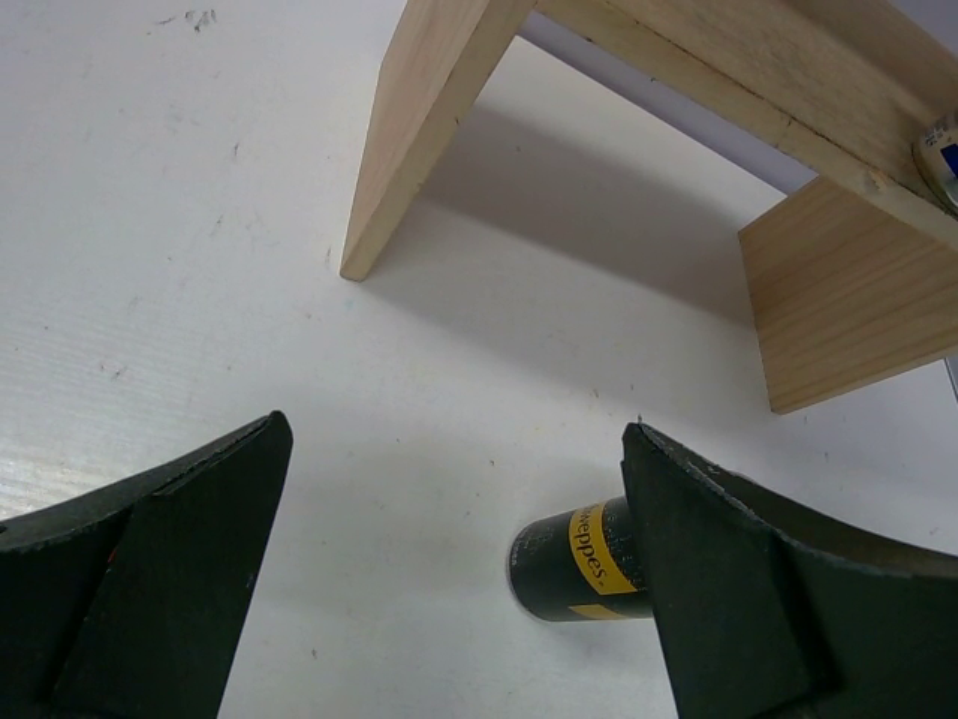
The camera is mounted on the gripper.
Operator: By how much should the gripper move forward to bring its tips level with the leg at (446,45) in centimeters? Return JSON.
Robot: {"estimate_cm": 17.9}
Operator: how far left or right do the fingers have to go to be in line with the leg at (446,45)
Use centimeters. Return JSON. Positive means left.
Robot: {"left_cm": 0.9}
